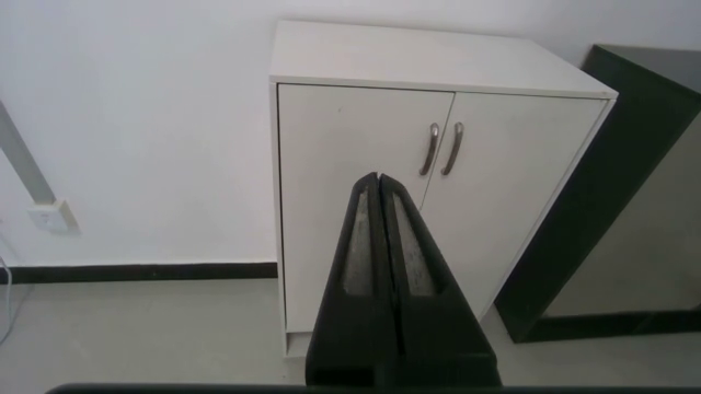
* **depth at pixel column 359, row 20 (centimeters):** 32.1
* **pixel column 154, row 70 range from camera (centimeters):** 32.8
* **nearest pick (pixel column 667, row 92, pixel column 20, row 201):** pixel column 667, row 92
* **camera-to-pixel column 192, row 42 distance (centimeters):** 31.7
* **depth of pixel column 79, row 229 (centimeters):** 42.9
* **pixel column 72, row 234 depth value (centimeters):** 43.2
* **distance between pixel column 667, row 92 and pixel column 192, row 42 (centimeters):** 39.9
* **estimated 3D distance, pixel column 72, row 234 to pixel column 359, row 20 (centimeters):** 41.6
